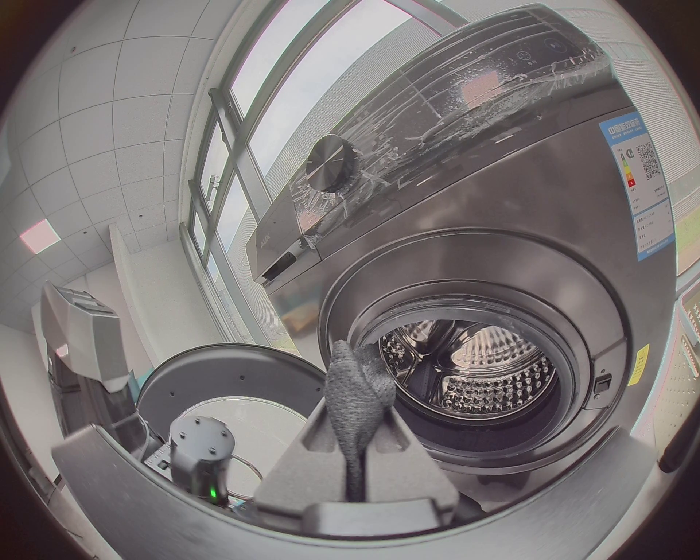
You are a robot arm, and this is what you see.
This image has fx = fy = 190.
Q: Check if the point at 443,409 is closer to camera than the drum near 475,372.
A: yes
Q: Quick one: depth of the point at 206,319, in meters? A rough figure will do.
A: 3.02 meters
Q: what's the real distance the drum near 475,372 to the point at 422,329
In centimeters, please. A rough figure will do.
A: 20 centimeters
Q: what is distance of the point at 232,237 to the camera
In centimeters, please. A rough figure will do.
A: 198 centimeters
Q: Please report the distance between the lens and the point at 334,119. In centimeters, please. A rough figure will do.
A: 82 centimeters
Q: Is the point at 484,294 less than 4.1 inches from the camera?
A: no
